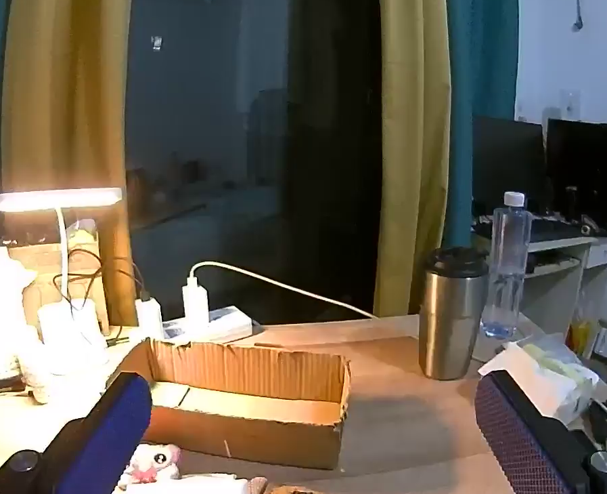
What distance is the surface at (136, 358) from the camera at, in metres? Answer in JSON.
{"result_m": 0.476}
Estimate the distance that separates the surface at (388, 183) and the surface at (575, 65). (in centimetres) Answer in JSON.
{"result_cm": 148.9}
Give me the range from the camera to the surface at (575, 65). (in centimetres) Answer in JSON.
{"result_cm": 162.8}
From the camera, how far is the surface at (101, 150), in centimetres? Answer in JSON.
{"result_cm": 64.7}
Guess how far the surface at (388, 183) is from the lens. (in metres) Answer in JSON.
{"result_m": 1.057}
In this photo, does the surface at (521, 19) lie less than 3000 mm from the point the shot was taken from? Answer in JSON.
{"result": true}
